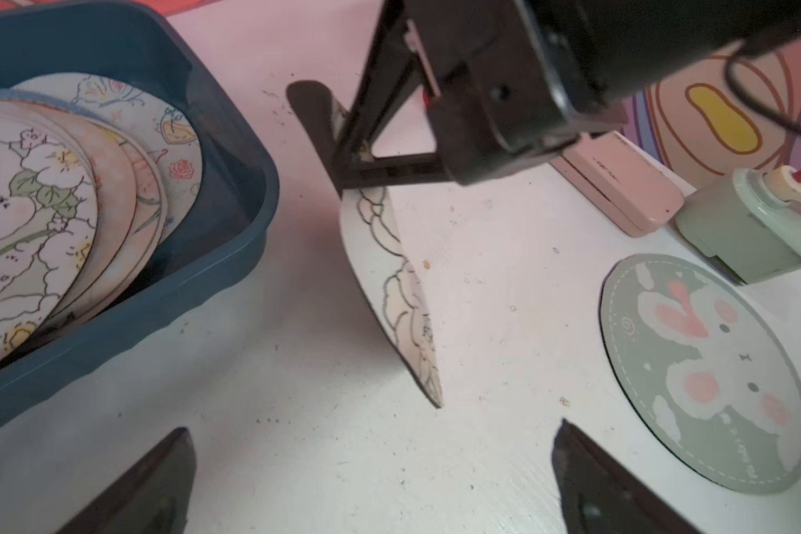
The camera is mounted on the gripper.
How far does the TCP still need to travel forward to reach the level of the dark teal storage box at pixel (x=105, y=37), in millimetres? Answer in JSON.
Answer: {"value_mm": 275}
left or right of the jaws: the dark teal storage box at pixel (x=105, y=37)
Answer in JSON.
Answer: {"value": "left"}
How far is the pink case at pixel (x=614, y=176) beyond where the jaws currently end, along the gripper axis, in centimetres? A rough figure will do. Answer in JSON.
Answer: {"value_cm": 27}
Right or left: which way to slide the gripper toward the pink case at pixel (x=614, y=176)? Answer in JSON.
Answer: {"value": "right"}
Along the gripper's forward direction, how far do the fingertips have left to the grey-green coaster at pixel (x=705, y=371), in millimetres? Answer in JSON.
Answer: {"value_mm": 154}
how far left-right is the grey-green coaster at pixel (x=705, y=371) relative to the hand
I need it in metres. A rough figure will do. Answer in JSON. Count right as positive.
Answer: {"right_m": 0.27}
